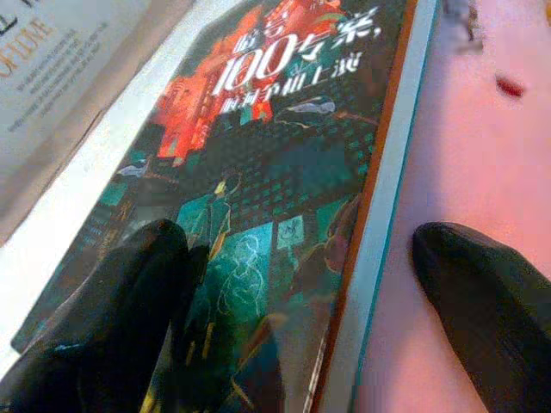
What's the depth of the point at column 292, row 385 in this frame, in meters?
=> 0.068
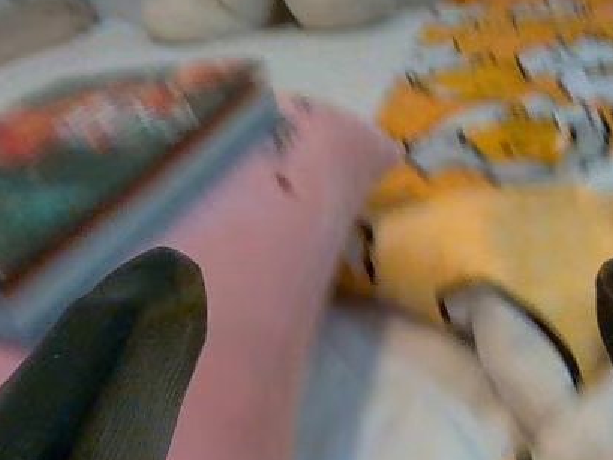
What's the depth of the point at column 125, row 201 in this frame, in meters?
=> 0.246
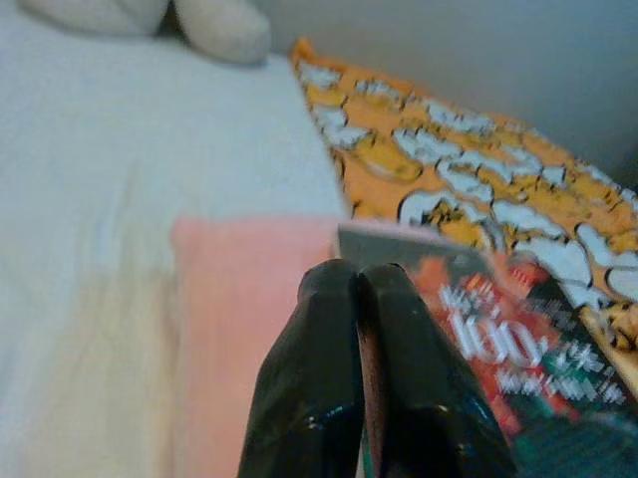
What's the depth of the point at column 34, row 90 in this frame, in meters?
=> 0.525
